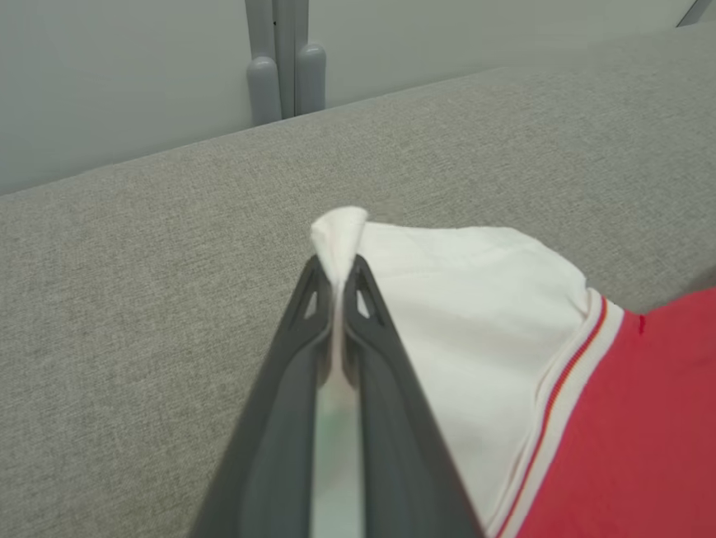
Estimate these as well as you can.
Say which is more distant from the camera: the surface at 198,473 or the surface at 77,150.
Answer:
the surface at 77,150
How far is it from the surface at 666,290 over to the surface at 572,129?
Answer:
11.8cm
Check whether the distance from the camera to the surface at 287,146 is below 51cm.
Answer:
yes
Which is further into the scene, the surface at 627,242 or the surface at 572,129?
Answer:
the surface at 572,129
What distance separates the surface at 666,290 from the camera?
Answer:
20.4cm
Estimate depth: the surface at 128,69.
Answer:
39.6cm
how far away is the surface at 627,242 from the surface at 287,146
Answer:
19.5cm
